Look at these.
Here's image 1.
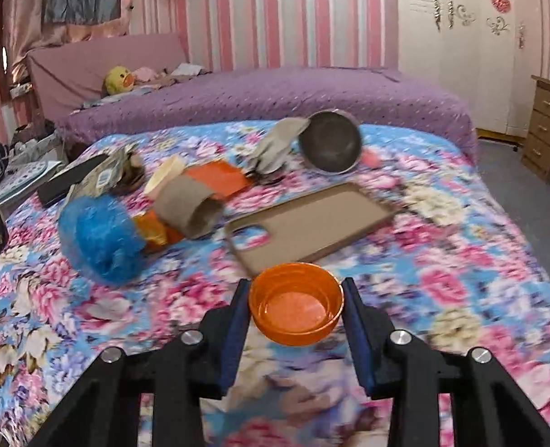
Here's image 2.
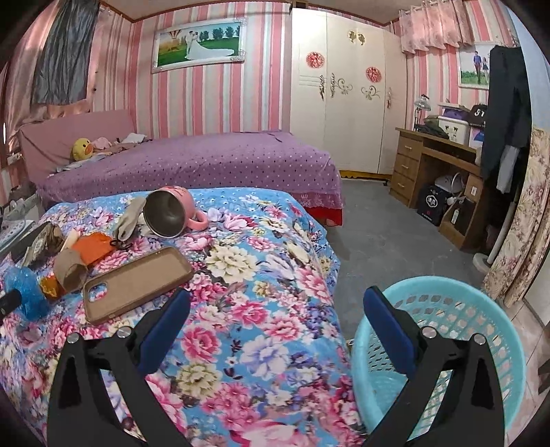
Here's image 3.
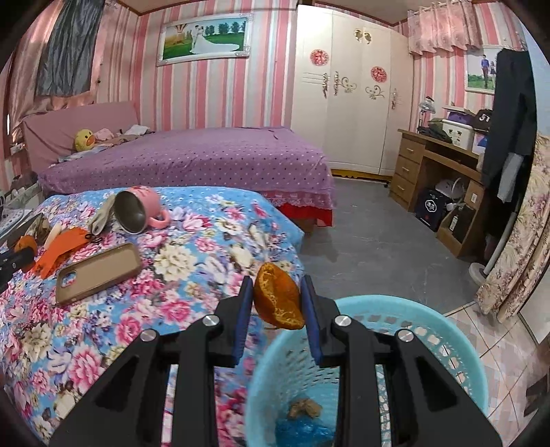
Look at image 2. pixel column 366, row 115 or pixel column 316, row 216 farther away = pixel column 366, row 115
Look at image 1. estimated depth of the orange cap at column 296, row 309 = 11.2 centimeters
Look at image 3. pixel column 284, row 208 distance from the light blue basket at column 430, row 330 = 92.1 centimeters
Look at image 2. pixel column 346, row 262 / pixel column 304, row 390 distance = 99.4 centimeters
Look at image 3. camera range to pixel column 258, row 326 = 19.8 centimeters
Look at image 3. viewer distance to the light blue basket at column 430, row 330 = 18.2 centimeters
